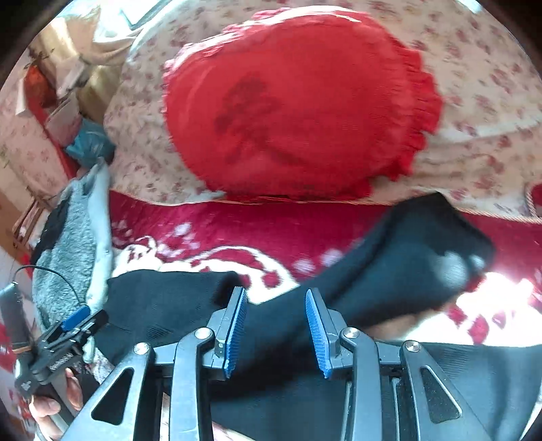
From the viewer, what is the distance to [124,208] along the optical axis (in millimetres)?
440

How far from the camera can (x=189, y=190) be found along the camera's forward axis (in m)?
0.49

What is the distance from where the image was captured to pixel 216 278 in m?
0.18

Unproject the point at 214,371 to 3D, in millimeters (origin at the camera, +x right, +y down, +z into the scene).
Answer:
(-21, 47, 62)

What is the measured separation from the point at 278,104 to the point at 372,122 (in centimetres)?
11.1

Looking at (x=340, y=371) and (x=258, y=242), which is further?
(x=258, y=242)

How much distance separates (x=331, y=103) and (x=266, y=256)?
0.625ft

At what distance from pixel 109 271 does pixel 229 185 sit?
0.34m

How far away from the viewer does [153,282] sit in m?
0.23

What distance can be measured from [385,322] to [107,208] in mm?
609

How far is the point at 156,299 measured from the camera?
0.20 m

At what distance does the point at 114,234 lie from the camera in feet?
1.37

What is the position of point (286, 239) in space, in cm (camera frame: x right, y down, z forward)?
(1.6, -0.1, 24.1)

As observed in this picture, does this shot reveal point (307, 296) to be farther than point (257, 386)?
No

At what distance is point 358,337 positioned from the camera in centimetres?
7.3

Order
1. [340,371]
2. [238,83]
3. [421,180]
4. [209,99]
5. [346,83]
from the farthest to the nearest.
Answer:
[421,180]
[209,99]
[238,83]
[346,83]
[340,371]

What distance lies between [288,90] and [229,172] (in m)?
0.15

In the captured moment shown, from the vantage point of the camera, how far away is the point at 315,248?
22.0cm

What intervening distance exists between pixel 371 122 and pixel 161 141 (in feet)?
1.64

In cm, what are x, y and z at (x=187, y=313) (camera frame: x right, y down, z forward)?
(-7.7, 6.6, 17.0)

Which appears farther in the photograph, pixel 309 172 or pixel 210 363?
pixel 309 172

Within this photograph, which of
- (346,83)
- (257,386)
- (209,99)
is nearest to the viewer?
(257,386)

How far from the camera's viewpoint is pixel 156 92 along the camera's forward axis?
0.41 metres
